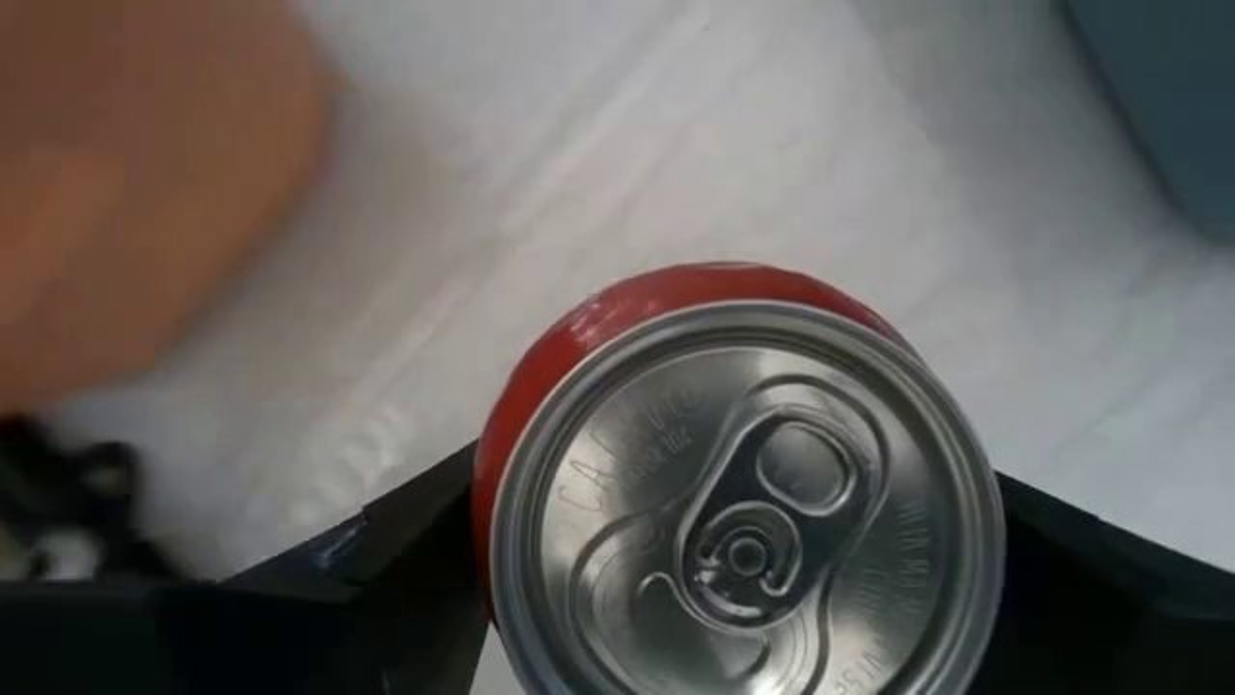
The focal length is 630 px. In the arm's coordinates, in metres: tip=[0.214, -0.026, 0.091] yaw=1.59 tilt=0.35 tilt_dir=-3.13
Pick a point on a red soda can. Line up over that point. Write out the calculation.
Red soda can: pixel (743, 491)
Going straight down, the gripper lands at: (680, 462)
Gap right in the image ~ 0.003 m
Gap up in the image ~ 0.003 m
Image right, in the arm's axes = (cos(yaw), sin(yaw)) = (cos(1.59), sin(1.59)) = (-0.019, 1.000)
Image up, in the arm's axes = (-sin(yaw), cos(yaw)) = (-1.000, -0.019)
Move = gap right * image right + gap up * image up = 0.003 * (-0.019, 1.000) + 0.003 * (-1.000, -0.019) = (-0.003, 0.003) m
Goal = tip + move = (0.214, -0.026) + (-0.003, 0.003) = (0.211, -0.023) m
Distance to move = sqrt((-0.003)**2 + 0.003**2) = 0.004 m
Lined up before the move (within 0.02 m)? 0.004 < 0.02, so yes
